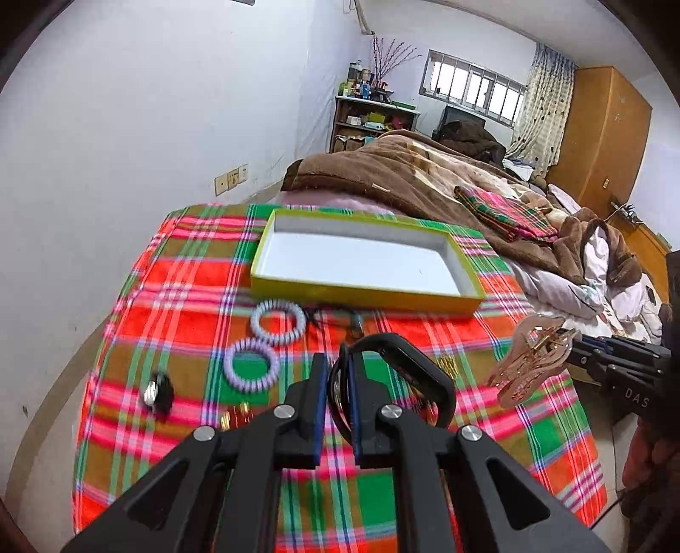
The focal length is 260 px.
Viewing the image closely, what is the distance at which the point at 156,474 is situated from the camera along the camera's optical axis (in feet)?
0.132

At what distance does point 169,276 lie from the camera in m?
0.276

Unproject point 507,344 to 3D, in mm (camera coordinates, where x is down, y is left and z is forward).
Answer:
(65, -215, 272)

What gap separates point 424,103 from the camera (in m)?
1.953

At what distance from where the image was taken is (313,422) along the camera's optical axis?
71 millimetres

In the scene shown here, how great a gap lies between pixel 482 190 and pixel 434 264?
0.662 meters

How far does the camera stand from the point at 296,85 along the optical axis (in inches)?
48.86

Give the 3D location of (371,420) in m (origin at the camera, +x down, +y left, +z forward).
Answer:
(0.039, -0.011, 0.073)

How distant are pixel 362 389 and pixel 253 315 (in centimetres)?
18.4

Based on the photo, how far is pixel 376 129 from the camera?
1.957 metres

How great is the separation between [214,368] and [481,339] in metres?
0.290

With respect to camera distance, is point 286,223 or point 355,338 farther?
point 286,223

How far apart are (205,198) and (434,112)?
2273mm

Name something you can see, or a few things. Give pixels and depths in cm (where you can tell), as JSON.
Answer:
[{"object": "box", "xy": [361, 294], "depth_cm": 26.7}, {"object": "brown blanket", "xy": [404, 179], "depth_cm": 64.7}, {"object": "black hair band", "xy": [408, 362]}]

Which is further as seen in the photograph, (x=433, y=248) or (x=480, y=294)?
(x=433, y=248)

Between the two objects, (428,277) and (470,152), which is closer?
(428,277)

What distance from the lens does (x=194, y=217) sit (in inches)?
14.76

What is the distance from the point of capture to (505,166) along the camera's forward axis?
6.173 ft
